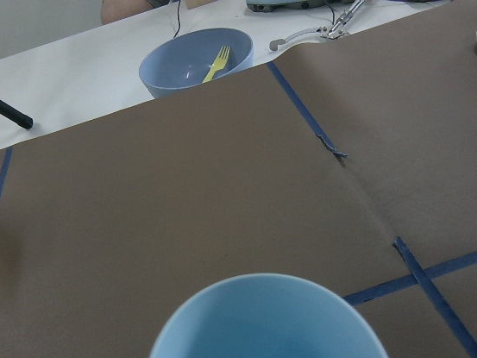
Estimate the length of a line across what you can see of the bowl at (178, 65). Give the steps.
Physical size ~ 19.3 cm
Edges: (140, 76), (251, 40)
Size in the image = sqrt((251 - 140)**2 + (76 - 40)**2) = 117 px
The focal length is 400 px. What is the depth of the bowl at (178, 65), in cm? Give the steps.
Depth = focal length * physical size / size in the image = 400 * 19.3 / 117 = 66.0 cm
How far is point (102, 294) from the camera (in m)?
0.370
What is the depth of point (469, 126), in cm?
41.6
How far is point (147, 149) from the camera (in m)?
0.506
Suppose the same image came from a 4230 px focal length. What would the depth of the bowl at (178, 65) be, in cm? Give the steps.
Depth = focal length * physical size / size in the image = 4230 * 19.3 / 117 = 697.8 cm
